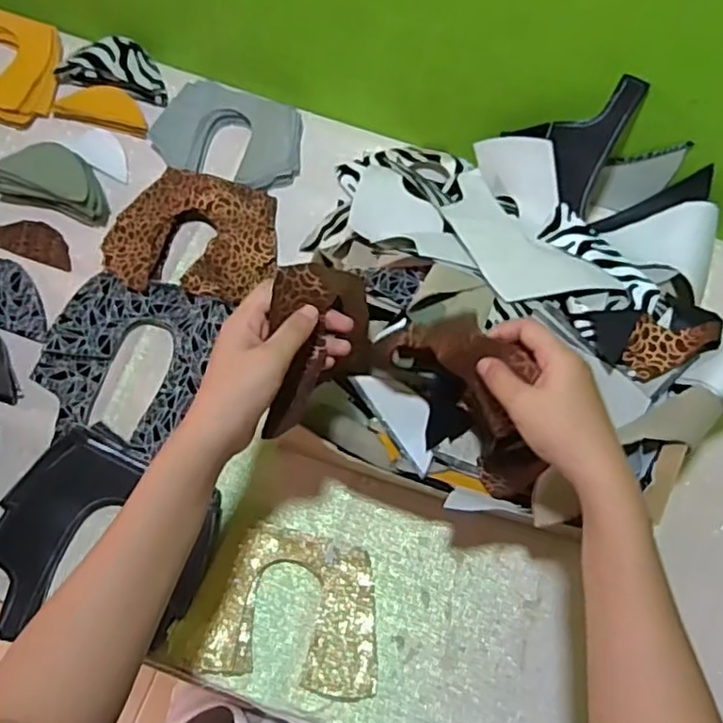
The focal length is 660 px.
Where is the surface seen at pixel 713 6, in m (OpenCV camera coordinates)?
(0.269, -0.271, 0.527)

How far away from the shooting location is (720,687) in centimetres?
54.9

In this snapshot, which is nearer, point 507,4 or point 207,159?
point 507,4

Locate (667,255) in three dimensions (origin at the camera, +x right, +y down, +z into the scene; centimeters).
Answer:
(30.6, -10.4, 66.9)

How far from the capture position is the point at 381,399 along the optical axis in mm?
561

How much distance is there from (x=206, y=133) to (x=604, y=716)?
0.677m

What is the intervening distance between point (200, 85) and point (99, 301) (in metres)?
0.285

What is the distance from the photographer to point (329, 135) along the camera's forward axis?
785mm

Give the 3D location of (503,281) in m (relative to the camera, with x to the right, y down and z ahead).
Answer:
(0.124, -0.069, 0.585)

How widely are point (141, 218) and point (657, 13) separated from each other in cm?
50.0

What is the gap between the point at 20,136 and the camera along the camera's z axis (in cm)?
74.6

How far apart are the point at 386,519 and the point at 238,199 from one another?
1.194 feet

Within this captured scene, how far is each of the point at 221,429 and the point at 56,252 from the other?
409 millimetres

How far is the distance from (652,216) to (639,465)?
0.270 meters

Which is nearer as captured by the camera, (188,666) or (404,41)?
(188,666)

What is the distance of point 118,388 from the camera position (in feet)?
2.106

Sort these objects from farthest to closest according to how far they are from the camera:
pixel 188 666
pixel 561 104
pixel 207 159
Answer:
pixel 207 159 → pixel 561 104 → pixel 188 666

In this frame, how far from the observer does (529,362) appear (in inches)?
17.33

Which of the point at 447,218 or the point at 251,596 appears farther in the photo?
the point at 447,218

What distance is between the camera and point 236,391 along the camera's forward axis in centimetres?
40.3

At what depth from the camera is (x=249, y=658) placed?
54.4 cm

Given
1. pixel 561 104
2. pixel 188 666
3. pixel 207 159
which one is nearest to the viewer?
pixel 188 666

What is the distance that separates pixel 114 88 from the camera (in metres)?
0.761
